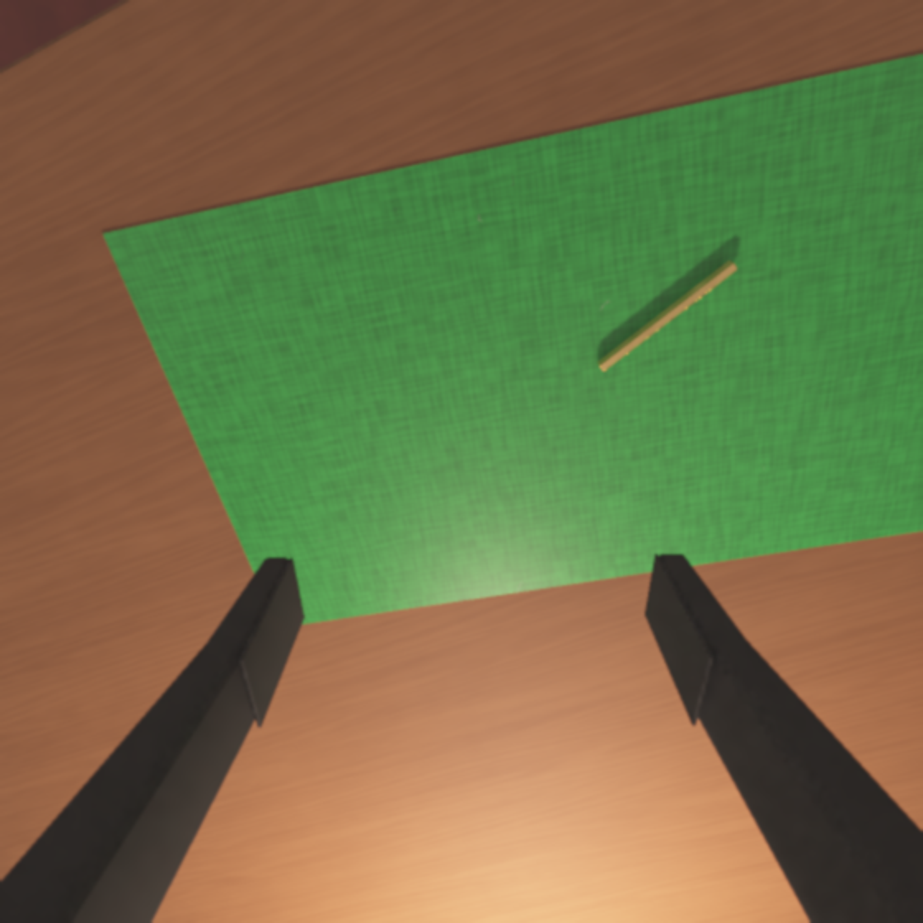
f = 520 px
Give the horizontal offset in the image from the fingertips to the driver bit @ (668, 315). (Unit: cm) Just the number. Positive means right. 8.3
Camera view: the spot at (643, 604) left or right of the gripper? right
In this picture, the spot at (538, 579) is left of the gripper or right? right
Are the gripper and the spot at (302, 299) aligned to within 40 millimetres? No.
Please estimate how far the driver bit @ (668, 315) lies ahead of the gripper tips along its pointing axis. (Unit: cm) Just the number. 13.4
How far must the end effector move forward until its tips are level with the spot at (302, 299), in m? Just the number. 0.137
